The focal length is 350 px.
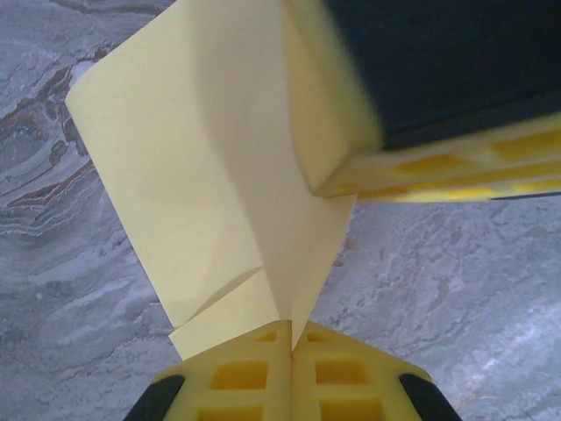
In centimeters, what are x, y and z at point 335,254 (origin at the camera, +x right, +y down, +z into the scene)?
(1.8, 1.6, 12.3)

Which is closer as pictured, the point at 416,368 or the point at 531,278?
the point at 416,368

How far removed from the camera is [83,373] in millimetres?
120

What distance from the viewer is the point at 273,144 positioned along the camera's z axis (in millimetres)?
133

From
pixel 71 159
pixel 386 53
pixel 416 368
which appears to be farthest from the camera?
pixel 71 159

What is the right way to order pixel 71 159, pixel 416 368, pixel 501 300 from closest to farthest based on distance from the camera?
1. pixel 416 368
2. pixel 501 300
3. pixel 71 159

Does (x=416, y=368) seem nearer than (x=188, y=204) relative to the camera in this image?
Yes

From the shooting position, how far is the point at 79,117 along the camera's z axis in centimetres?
14.1

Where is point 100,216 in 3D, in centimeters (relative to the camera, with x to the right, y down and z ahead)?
(-7.1, 0.2, 13.1)

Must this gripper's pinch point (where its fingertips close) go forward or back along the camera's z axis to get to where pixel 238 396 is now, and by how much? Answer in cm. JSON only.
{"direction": "back", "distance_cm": 3.5}

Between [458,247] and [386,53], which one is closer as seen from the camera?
[386,53]

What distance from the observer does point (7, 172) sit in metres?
0.138

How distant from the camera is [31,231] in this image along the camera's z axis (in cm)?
13.2

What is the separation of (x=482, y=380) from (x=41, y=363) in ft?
0.497

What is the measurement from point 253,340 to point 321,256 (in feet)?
0.168

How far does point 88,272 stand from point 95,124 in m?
0.059

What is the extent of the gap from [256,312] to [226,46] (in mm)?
106

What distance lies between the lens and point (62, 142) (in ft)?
0.457

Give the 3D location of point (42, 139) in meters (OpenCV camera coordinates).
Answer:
(-0.100, -0.030, 0.140)

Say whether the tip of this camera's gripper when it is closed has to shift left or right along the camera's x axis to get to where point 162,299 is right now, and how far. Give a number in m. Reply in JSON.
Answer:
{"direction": "left", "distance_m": 0.045}

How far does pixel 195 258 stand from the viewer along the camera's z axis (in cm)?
12.5

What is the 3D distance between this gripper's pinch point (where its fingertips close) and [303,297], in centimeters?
2.8

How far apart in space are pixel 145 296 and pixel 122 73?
0.299ft

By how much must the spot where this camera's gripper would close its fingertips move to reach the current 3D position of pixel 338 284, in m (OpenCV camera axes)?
(0.018, -0.009, 0.027)

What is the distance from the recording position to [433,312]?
0.116m

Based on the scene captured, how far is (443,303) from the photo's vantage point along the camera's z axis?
4.60 inches

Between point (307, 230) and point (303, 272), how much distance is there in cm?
1.5
